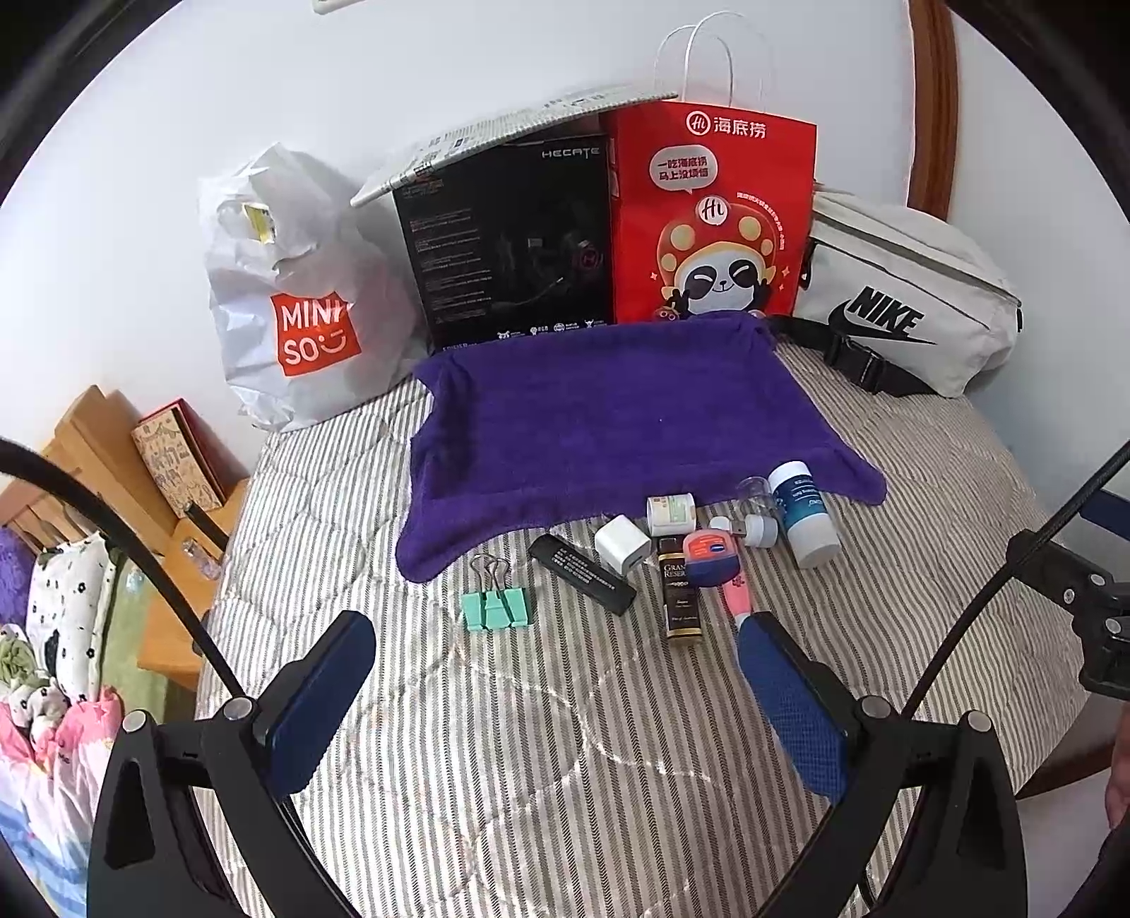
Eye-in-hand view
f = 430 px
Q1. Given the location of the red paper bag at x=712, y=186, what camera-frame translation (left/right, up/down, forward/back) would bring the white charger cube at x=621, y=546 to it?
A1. right 11.5cm, up 34.5cm and forward 6.1cm

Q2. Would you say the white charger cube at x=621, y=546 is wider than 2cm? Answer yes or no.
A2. yes

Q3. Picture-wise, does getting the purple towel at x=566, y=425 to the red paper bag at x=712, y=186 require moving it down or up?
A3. up

